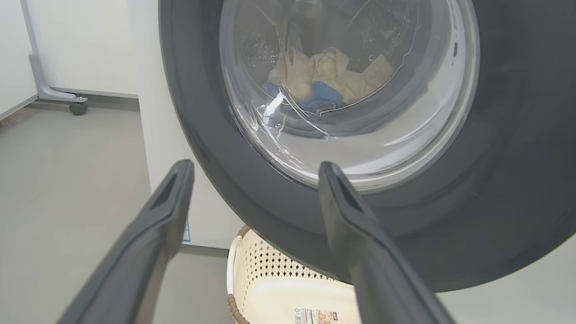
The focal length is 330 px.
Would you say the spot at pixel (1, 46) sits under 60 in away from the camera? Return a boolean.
true
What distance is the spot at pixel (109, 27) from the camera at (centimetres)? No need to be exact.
around 98 cm
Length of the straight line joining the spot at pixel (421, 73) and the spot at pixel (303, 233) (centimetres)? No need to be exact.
around 30 cm
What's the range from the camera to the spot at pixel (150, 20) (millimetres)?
around 434 mm
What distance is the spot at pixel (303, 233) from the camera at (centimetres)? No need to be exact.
around 42 cm
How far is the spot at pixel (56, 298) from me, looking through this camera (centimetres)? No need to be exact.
around 59 cm
